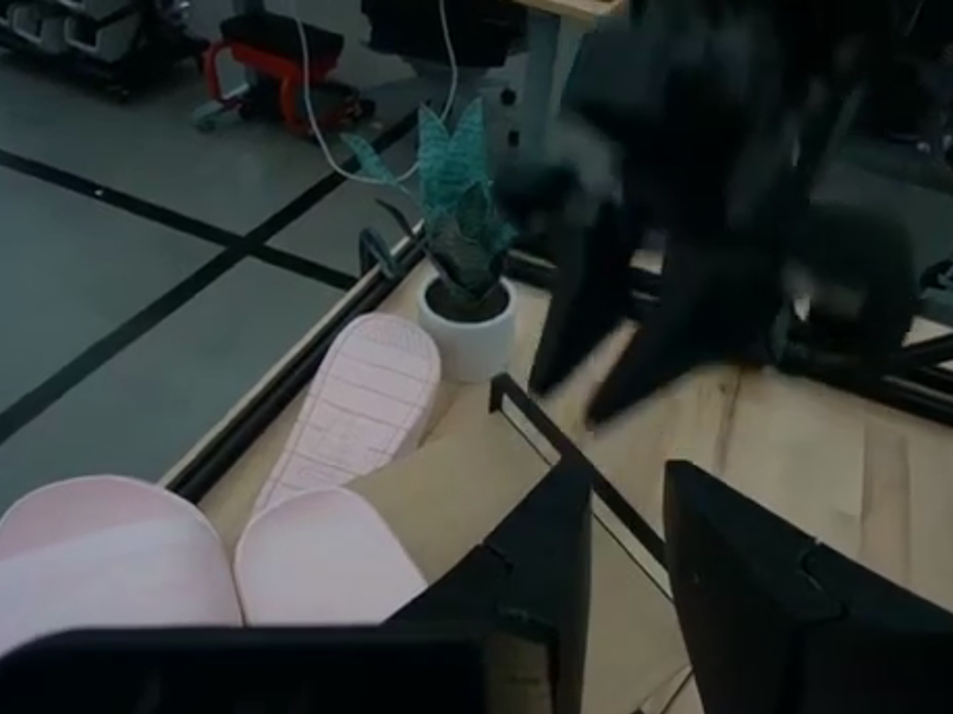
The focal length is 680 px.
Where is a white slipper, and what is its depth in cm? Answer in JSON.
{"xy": [322, 567], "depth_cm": 32.1}
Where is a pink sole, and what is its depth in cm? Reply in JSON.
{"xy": [360, 424], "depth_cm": 54.0}
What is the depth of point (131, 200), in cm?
224.1
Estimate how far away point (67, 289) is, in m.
1.910
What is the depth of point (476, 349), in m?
0.641
